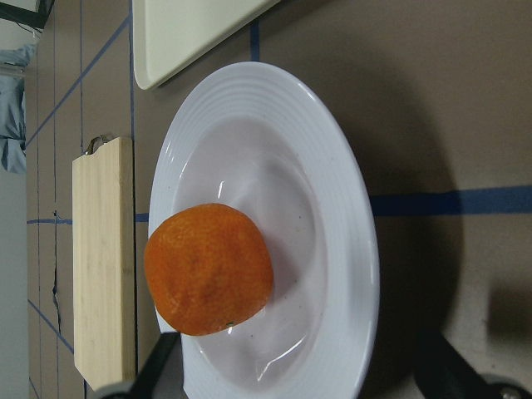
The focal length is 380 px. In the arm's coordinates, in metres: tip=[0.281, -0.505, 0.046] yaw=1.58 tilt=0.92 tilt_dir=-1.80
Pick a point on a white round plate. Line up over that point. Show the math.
White round plate: pixel (253, 145)
Spot straight below the gripper: (325, 334)
Gap right in the image ≈ -0.061 m
Gap up in the image ≈ 0.099 m
Image right, in the arm's axes = (cos(yaw), sin(yaw)) = (cos(1.58), sin(1.58)) = (-0.009, 1.000)
Image up, in the arm's axes = (-sin(yaw), cos(yaw)) = (-1.000, -0.009)
Move = gap right × image right + gap up × image up = -0.061 × (-0.009, 1.000) + 0.099 × (-1.000, -0.009) = (-0.098, -0.062) m
Target = tip + move = (0.281, -0.505) + (-0.098, -0.062) = (0.183, -0.567) m
Length of the move = √((-0.098)² + (-0.062)²) = 0.116 m
Lined up to begin with (within 0.02 m)? 0.116 ≥ 0.02, so no
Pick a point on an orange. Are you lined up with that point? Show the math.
Orange: pixel (208, 265)
Spot straight below the gripper: (325, 334)
Gap right in the image ≈ -0.055 m
Gap up in the image ≈ 0.030 m
Image right, in the arm's axes = (cos(yaw), sin(yaw)) = (cos(1.58), sin(1.58)) = (-0.009, 1.000)
Image up, in the arm's axes = (-sin(yaw), cos(yaw)) = (-1.000, -0.009)
Move = gap right × image right + gap up × image up = -0.055 × (-0.009, 1.000) + 0.030 × (-1.000, -0.009) = (-0.030, -0.055) m
Target = tip + move = (0.281, -0.505) + (-0.030, -0.055) = (0.251, -0.560) m
Length of the move = √((-0.030)² + (-0.055)²) = 0.063 m
Lined up (within 0.02 m)? 0.063 ≥ 0.02, so no
